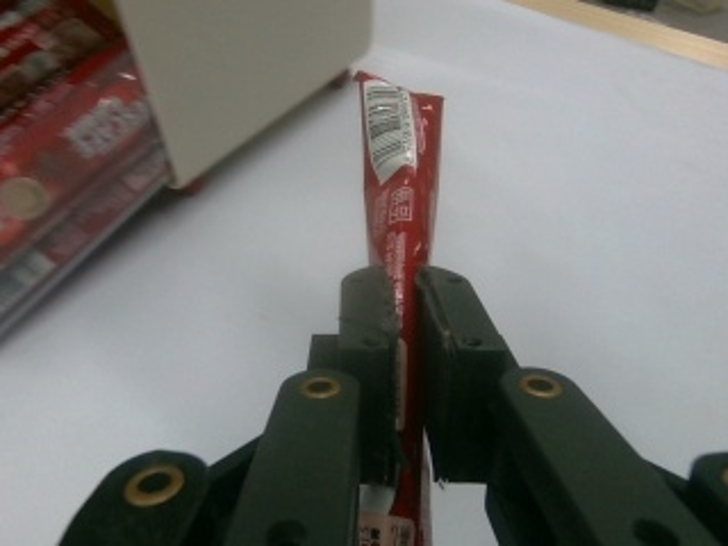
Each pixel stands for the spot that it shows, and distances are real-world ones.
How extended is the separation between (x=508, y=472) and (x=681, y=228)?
21.9cm

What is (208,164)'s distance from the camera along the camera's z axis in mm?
228

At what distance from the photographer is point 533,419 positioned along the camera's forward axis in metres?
0.063

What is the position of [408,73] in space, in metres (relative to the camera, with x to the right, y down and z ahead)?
(0.028, -0.128, 0.318)

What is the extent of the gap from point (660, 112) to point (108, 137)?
302mm

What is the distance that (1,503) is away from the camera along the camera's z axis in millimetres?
155

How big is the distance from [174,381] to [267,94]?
0.142 metres

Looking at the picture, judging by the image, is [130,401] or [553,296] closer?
[130,401]

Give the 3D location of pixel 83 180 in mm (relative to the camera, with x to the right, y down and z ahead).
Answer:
(-105, -35, 182)

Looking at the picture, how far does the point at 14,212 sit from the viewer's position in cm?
16.7

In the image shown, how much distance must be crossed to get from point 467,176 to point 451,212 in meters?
0.029

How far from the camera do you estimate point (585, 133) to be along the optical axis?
284mm

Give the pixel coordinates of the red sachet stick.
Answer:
(401, 194)

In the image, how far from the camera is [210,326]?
7.78 inches

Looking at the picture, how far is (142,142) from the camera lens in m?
0.195

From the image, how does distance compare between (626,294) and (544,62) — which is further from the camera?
(544,62)

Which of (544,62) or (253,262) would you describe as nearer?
(253,262)

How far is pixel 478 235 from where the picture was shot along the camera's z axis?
0.762 ft
